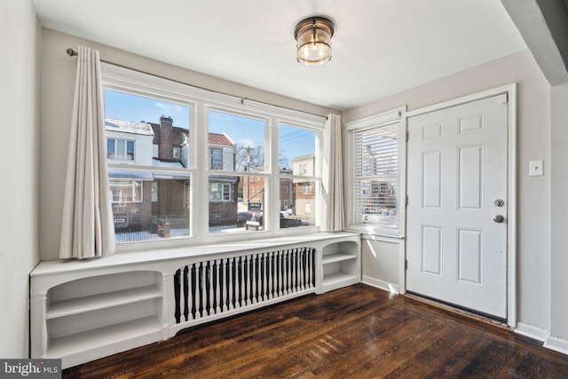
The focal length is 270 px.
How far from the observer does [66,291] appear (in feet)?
7.21

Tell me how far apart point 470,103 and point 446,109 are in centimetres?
23

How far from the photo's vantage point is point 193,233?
2.86 meters

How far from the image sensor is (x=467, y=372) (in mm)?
1890

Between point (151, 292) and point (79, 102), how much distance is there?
1.68 meters

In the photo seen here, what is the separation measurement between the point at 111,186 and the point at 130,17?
4.60 feet

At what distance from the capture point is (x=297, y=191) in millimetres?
3830

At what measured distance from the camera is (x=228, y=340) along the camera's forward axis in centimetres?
230

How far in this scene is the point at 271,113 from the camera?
3.44 m

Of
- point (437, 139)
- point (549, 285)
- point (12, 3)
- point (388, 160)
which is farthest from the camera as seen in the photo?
point (388, 160)

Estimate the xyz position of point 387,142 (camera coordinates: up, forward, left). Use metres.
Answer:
(0.62, 3.59, -1.36)

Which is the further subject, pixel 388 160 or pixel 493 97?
pixel 388 160

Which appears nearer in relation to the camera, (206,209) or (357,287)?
(206,209)

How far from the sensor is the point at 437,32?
2158 mm

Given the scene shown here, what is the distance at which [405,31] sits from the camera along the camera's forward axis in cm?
215

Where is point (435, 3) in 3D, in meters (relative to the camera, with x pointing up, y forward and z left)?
(1.26, 1.83, -1.02)

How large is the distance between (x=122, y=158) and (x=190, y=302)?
1472 mm

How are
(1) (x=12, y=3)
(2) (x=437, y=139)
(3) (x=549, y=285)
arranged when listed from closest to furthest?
(1) (x=12, y=3)
(3) (x=549, y=285)
(2) (x=437, y=139)

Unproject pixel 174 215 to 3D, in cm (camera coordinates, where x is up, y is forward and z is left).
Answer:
(-26, 278, 112)

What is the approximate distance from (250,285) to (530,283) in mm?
2593

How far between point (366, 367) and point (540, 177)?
2.15 meters

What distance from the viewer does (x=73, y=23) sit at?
2117 millimetres

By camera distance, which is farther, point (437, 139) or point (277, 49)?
point (437, 139)
